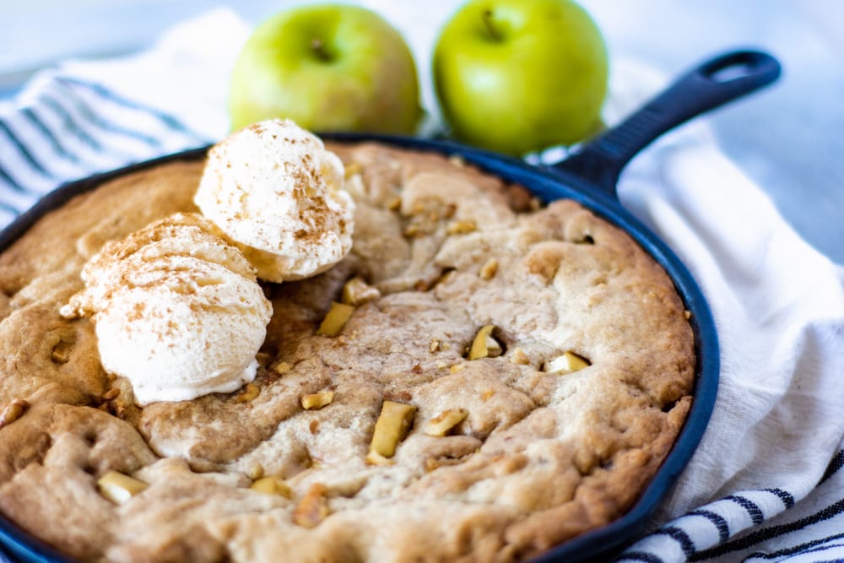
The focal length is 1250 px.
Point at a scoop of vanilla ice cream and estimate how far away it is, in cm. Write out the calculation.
Location: (174, 310)
Edges: (96, 254), (255, 370)
Apparent span = sqrt((255 - 96)**2 + (370 - 254)**2) = 197 px
Real span ~ 6.4 cm
Distance from the camera = focal length * real span / apparent span = 1250 * 6.4 / 197 = 40.6 cm
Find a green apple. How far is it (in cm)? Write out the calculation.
Location: (327, 72)
Edges: (235, 67), (418, 80)
Apparent span = sqrt((418 - 235)**2 + (80 - 67)**2) = 183 px
Real span ~ 8.0 cm
Distance from the camera = focal length * real span / apparent span = 1250 * 8.0 / 183 = 54.6 cm
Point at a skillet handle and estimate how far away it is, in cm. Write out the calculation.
Location: (671, 113)
Edges: (573, 174), (767, 54)
Apparent span = sqrt((767 - 573)**2 + (174 - 54)**2) = 228 px
Real span ~ 9.7 cm
Distance from the camera = focal length * real span / apparent span = 1250 * 9.7 / 228 = 53.2 cm
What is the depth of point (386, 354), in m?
0.426
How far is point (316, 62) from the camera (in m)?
0.547
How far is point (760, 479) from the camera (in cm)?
43.2
